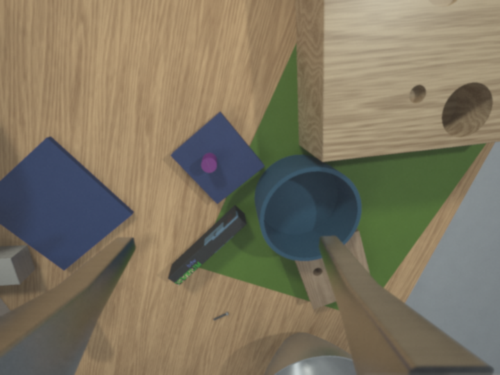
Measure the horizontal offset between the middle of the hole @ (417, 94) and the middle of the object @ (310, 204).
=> 12.6 centimeters.
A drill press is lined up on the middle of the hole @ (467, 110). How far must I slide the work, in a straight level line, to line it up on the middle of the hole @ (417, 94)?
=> 4.5 centimeters.
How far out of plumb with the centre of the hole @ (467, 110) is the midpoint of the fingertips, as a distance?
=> 19.4 centimeters.
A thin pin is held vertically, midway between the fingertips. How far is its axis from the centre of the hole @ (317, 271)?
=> 16.9 centimeters.
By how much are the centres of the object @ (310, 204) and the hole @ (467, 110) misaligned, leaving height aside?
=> 14.6 centimeters.
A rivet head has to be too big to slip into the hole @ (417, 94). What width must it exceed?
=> 1.3 centimeters.
